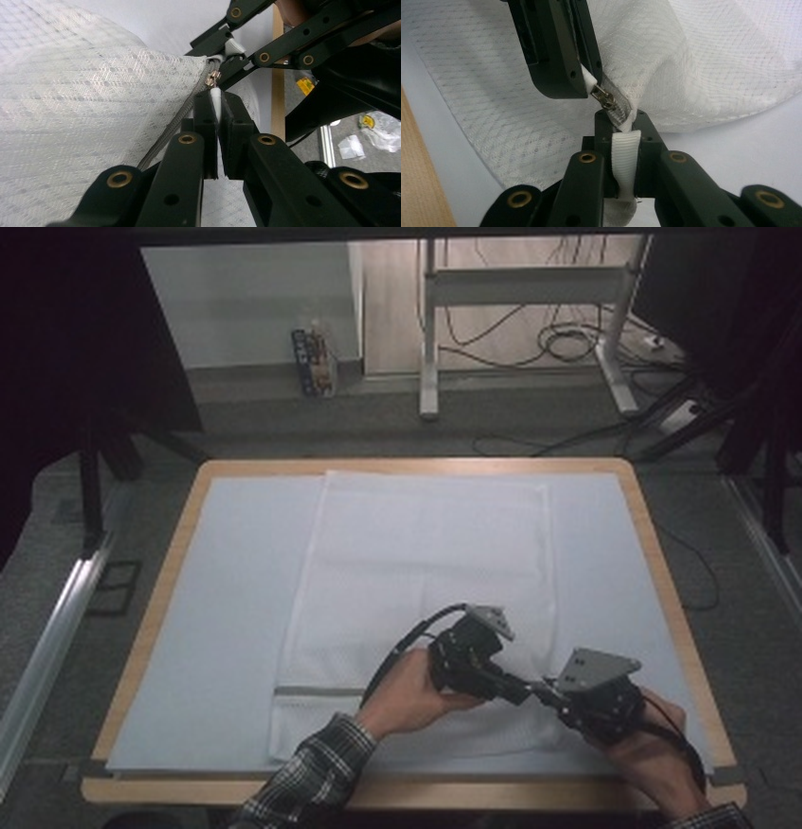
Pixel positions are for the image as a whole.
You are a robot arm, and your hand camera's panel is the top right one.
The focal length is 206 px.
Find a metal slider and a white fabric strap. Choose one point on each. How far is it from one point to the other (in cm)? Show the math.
Metal slider: at (604, 100), depth: about 8.1 cm
White fabric strap: at (625, 156), depth: about 7.6 cm
Gap across the image: about 2.2 cm
Depth gap = 8.1 - 7.6 = 0.5 cm
Distance = sqrt(gap across the image^2 + depth gap^2) = sqrt(2.2^2 + 0.5^2) = 2.3 cm
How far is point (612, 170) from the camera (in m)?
0.078
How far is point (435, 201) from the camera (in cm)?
11.4
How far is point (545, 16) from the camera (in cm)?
7.2
